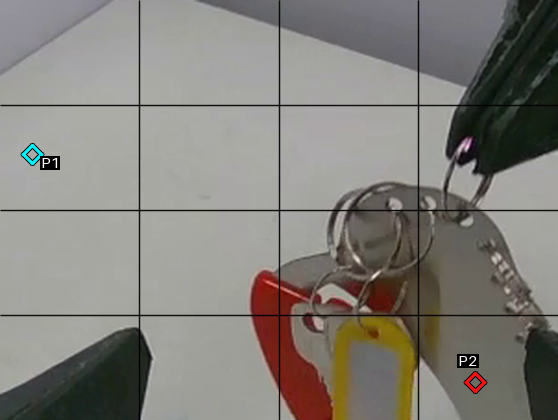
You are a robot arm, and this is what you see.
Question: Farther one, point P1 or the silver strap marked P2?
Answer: point P1

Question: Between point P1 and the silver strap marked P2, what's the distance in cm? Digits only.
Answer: 59.5

